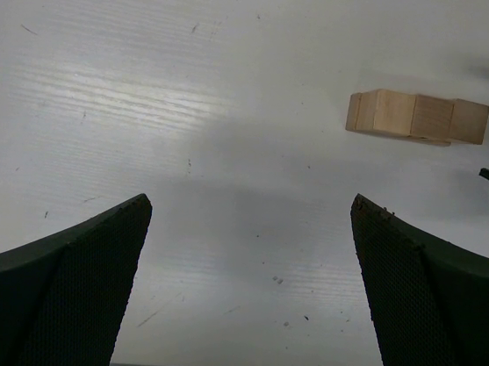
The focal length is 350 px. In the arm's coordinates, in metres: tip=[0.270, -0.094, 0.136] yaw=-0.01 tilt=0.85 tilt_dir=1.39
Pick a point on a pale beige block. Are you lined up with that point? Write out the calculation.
Pale beige block: pixel (470, 116)
Where the gripper would land if lowered straight down: (226, 174)
Offset right in the picture ≈ 0.178 m
Offset up in the picture ≈ 0.046 m
Picture right, in the arm's axes = (cos(yaw), sin(yaw)) = (cos(-0.01), sin(-0.01)) = (1.000, -0.010)
Picture up, in the arm's axes = (-sin(yaw), cos(yaw)) = (0.010, 1.000)
Move = offset right × picture right + offset up × picture up = 0.178 × (1.000, -0.010) + 0.046 × (0.010, 1.000) = (0.178, 0.044) m
Goal = tip + move = (0.270, -0.094) + (0.178, 0.044) = (0.448, -0.050) m
Length of the move = √(0.178² + 0.044²) = 0.183 m
Lined up (within 0.02 m)? 0.183 ≥ 0.02, so no
